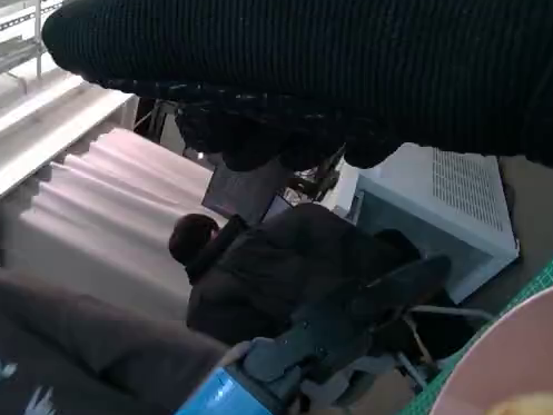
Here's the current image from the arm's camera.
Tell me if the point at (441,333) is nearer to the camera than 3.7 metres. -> yes
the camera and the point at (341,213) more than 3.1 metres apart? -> no
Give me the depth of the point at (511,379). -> That's 0.25 metres.
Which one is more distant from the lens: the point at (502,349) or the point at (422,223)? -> The point at (422,223) is farther.
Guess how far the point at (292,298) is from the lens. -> It's roughly 1.29 metres from the lens.
